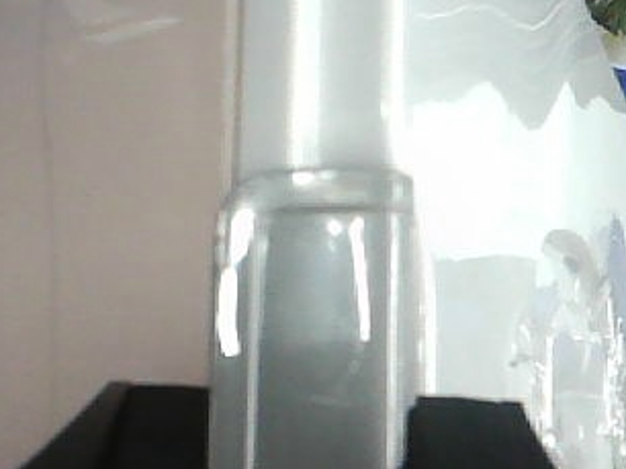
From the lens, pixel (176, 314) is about 13.2 centimetres away.
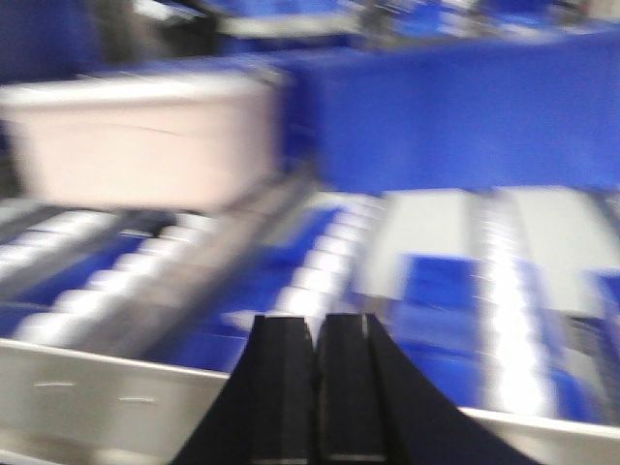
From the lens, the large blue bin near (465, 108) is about 53.8 centimetres away.
